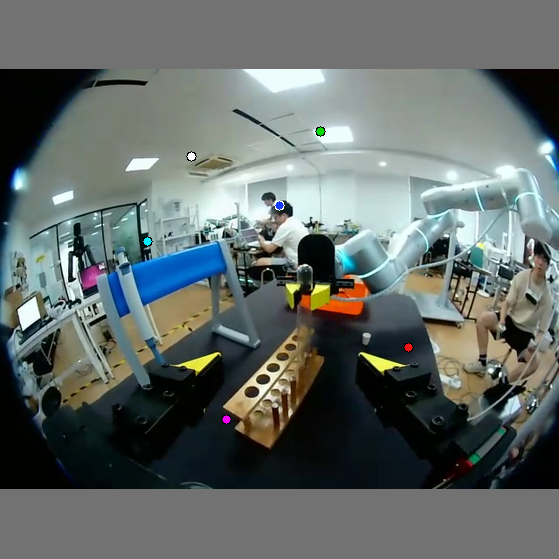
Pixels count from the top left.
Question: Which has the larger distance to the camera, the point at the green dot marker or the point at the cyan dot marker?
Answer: The point at the cyan dot marker is the farther one.

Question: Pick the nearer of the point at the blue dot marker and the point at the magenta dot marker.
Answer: The point at the magenta dot marker is closest.

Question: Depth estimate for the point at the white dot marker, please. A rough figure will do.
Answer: Approximately 2.6 m.

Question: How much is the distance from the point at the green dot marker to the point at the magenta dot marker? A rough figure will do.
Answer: It comes to 3.4 m.

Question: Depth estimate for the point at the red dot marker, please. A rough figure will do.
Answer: 0.4 m or so.

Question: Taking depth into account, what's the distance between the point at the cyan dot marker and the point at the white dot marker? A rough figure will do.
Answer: roughly 3.0 m

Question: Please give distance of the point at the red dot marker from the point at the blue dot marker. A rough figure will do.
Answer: Just about 2.0 m.

